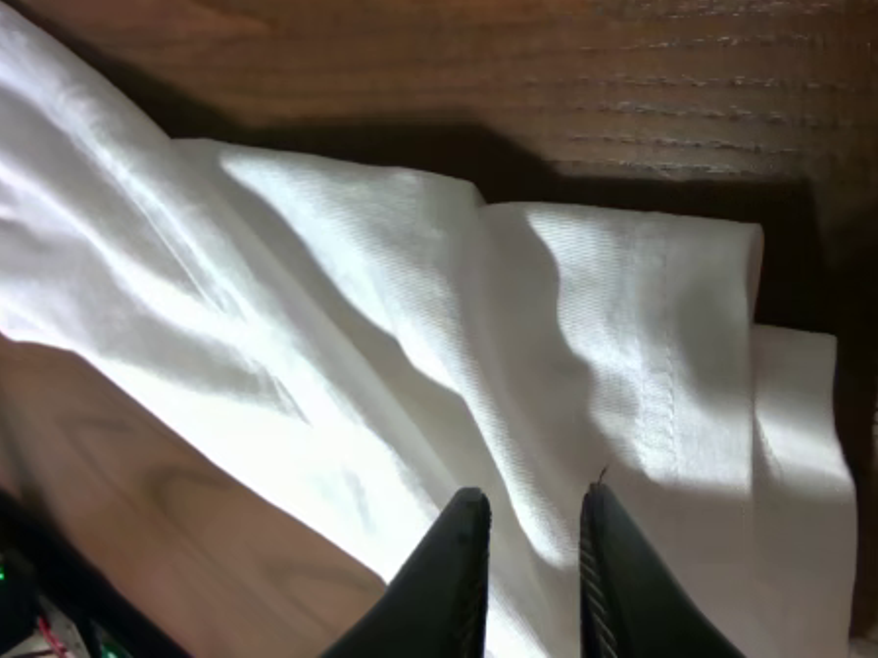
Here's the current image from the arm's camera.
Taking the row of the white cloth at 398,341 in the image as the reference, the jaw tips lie below it.
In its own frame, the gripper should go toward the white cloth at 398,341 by 0.03 m to the left and 0.00 m up.
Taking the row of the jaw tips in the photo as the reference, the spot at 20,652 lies below it.
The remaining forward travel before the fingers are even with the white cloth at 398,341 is 0.06 m.
